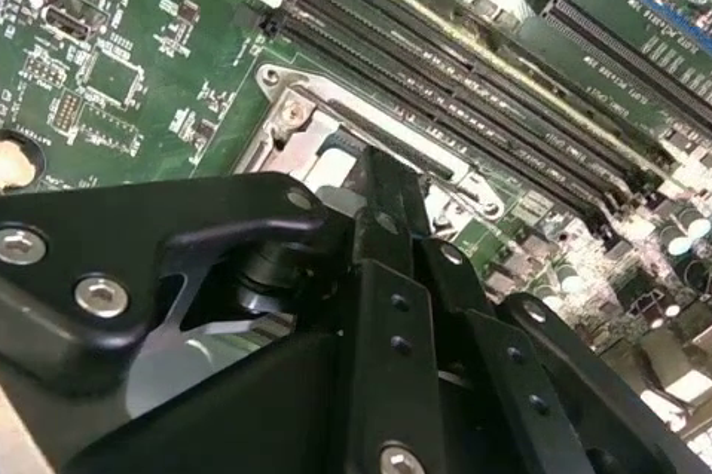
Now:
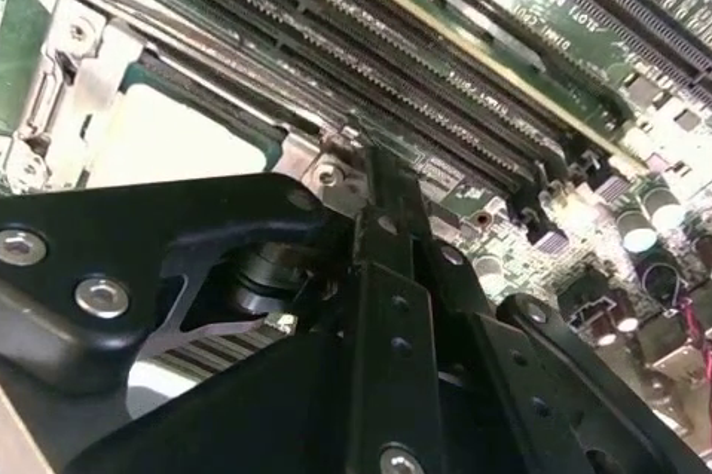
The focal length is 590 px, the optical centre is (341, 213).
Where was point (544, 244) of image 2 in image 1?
[617, 250]
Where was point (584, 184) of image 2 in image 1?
[642, 207]
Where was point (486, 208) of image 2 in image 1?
[566, 229]
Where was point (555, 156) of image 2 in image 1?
[618, 189]
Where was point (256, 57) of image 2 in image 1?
[414, 128]
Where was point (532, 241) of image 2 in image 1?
[604, 251]
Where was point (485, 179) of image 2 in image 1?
[569, 206]
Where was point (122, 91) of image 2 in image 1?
[318, 154]
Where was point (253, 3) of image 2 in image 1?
[416, 91]
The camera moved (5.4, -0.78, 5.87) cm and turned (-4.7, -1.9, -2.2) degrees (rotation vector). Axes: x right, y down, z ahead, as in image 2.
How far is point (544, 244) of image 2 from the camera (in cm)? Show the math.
Match in image 1: (617, 250)
Lens distortion: small
With the camera's turn undone = (617, 250) rotated by (4.7, 1.9, 2.2) degrees = (640, 213)
Parallax in x = 640 - 544 = 96 px
Pixels from centre = 640 - 341 = 299 px
Depth = (focal length * move right - pixels from centre * move ahead) / parallax = (590 * 5.4 - 299 * 5.87) / 96 = (3186 - 1755.13) / 96 = 1430.87 / 96 = 14.9 cm
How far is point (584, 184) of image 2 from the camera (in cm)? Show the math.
Match in image 1: (642, 207)
Lens distortion: small
With the camera's turn undone = (642, 207) rotated by (4.7, 1.9, 2.2) degrees = (669, 170)
Parallax in x = 669 - 584 = 85 px
Pixels from centre = 669 - 341 = 328 px
Depth = (focal length * move right - pixels from centre * move ahead) / parallax = (590 * 5.4 - 328 * 5.87) / 85 = (3186 - 1925.36) / 85 = 1260.64 / 85 = 14.8 cm
